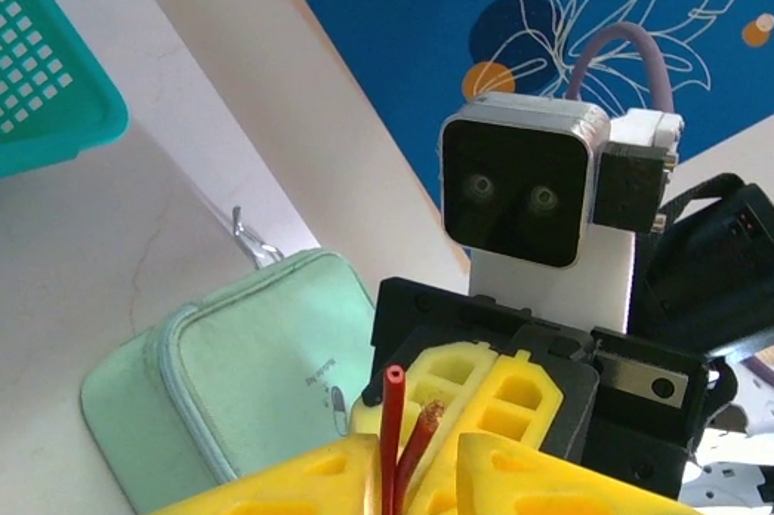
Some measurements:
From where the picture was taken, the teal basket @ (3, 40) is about 37 cm away.
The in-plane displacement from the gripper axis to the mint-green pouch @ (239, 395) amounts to 11 cm left and 17 cm down.
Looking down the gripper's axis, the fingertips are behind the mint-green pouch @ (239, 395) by 22 cm.
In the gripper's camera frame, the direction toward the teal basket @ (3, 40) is up.
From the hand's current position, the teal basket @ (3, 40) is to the left.
